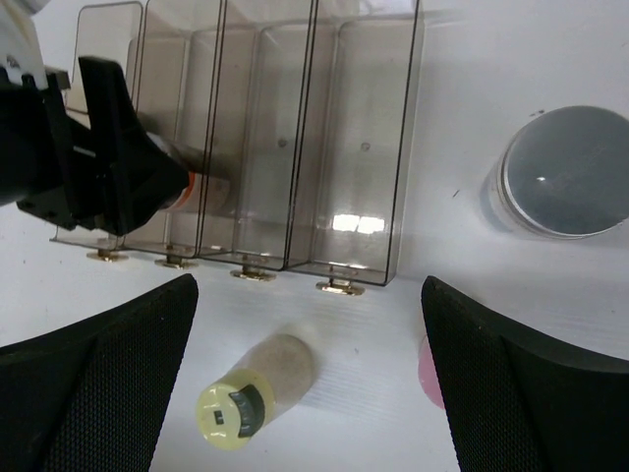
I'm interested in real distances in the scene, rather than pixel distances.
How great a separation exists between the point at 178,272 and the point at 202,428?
175 mm

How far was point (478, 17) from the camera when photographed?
31.6 centimetres

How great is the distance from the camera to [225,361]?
38.2 centimetres

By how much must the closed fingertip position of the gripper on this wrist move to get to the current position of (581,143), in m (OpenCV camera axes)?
(0.117, -0.058, 0.015)

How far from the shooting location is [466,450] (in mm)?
101

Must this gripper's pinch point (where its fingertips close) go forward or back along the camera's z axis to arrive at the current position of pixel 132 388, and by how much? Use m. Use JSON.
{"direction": "back", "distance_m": 0.049}

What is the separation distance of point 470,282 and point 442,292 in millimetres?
213

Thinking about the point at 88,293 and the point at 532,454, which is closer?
the point at 532,454

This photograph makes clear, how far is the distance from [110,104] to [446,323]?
0.651 feet

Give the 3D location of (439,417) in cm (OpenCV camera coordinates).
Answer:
(9.8, 15.5, 32.3)

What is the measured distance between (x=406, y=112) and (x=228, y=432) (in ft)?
0.936

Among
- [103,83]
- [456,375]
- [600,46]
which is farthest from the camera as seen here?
[600,46]

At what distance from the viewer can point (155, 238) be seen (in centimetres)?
40.7

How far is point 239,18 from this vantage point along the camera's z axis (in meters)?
0.376

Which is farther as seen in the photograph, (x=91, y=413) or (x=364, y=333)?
(x=364, y=333)

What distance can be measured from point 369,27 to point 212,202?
0.212 meters

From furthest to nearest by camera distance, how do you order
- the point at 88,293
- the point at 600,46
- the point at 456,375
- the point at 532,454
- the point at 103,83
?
the point at 88,293, the point at 600,46, the point at 103,83, the point at 456,375, the point at 532,454

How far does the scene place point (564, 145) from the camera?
16.6 cm

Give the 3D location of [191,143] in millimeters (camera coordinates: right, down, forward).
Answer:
(-136, -93, 395)

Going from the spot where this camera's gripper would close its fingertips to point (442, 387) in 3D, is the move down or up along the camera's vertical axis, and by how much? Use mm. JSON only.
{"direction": "down", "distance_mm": 29}

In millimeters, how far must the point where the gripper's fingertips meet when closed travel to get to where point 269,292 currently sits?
228

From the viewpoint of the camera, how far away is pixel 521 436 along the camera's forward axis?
73 mm

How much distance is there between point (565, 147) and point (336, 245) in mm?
212

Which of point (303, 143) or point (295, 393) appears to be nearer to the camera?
point (295, 393)

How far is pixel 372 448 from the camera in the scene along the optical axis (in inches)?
13.35

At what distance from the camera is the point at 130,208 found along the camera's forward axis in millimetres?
241

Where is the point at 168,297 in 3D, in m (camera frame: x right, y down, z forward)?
(-0.049, 0.020, 0.123)
